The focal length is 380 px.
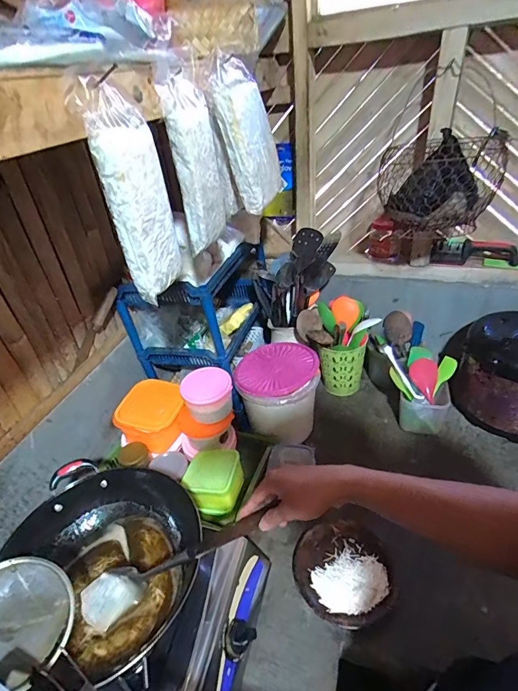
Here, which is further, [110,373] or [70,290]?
[110,373]

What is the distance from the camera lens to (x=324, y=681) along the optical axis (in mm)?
611

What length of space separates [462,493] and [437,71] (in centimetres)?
86.4

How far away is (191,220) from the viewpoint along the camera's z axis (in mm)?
615

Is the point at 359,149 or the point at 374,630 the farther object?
the point at 359,149

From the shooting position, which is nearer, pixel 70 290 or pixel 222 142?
pixel 222 142

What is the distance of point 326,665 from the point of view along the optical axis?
0.628m

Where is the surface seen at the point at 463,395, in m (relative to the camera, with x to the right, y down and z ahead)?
(0.515, 0.126, 0.954)

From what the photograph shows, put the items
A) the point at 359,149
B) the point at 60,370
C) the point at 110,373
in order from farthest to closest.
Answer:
the point at 359,149 → the point at 110,373 → the point at 60,370

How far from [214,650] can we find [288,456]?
15.17 inches

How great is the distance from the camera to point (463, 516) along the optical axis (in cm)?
39.8

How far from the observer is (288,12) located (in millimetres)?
867

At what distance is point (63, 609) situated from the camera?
0.504m

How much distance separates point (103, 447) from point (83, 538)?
0.279 meters

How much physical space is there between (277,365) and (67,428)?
0.491m

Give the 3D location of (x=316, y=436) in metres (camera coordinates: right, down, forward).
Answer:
(0.150, 0.240, 0.996)

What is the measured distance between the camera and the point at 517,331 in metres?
0.882

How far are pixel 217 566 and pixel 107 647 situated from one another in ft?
0.628

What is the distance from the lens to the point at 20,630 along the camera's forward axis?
49.3 cm

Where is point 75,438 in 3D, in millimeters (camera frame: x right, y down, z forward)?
(-405, 206, 837)

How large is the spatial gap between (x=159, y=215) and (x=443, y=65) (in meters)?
0.697

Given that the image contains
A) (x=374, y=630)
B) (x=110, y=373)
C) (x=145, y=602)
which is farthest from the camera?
(x=110, y=373)

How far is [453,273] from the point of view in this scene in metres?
1.025
